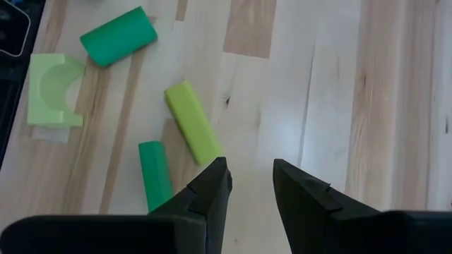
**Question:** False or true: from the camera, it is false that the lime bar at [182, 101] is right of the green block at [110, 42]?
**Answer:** false

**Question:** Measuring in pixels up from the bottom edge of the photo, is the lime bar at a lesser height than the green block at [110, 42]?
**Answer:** yes

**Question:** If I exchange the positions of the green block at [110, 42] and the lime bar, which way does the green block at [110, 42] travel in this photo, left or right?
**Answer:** right

